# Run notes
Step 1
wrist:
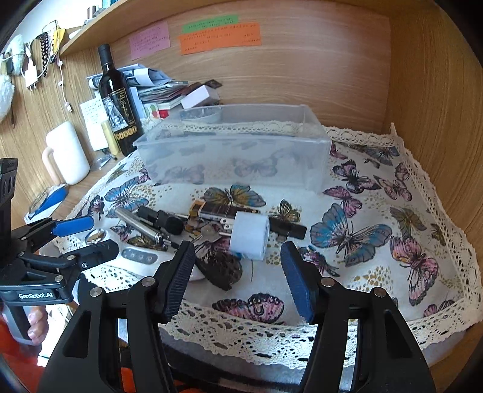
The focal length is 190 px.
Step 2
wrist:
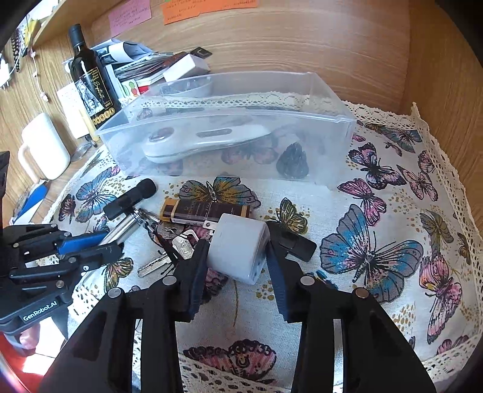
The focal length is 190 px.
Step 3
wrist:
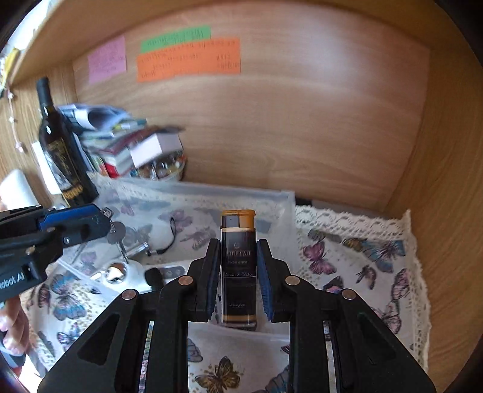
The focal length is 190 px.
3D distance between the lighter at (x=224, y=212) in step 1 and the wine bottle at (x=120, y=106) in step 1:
33.7 cm
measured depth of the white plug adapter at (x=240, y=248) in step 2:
10.0 cm
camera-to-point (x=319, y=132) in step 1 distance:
20.3 cm
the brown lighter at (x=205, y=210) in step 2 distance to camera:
15.1 cm
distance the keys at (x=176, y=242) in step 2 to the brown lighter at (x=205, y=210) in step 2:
3.6 cm
